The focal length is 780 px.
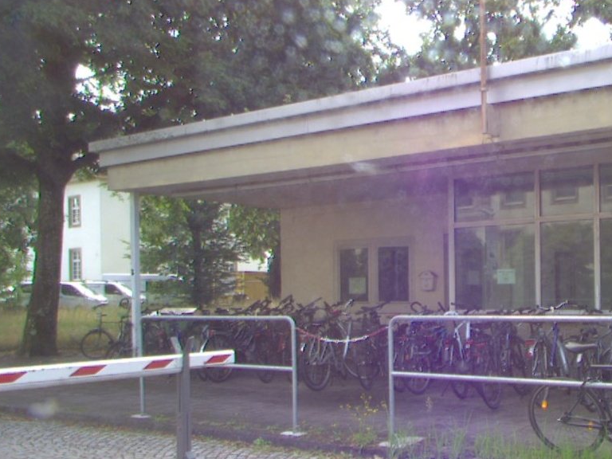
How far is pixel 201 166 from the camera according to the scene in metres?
12.5

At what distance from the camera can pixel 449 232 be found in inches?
553

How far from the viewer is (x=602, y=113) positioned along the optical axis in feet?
26.7

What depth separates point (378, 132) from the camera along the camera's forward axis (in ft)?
33.5

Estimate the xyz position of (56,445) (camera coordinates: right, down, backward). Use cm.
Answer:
(-262, 222, -874)

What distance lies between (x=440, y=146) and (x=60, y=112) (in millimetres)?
11138

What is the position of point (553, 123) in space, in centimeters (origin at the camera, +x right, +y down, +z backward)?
(276, -115, -853)

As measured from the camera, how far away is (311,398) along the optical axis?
33.5 ft

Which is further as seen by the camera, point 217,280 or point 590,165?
point 217,280

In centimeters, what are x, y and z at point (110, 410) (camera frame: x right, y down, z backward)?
(-239, 217, -1010)

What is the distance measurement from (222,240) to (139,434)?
39152 mm

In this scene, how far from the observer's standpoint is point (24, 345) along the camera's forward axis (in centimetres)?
1800

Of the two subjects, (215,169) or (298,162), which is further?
(215,169)

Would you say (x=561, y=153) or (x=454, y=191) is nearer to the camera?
(x=561, y=153)

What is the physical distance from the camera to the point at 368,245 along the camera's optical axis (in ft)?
50.4

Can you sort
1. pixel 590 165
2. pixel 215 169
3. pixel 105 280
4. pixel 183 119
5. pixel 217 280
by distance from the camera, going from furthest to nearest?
pixel 105 280 > pixel 217 280 > pixel 183 119 > pixel 215 169 > pixel 590 165

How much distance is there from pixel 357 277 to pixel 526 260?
18.9 ft

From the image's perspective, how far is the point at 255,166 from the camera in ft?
38.4

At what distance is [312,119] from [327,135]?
0.95ft

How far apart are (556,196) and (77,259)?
5177 centimetres

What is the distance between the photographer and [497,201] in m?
11.3

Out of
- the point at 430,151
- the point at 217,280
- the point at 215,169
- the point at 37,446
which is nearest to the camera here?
the point at 37,446

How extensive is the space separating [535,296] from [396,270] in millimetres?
6249
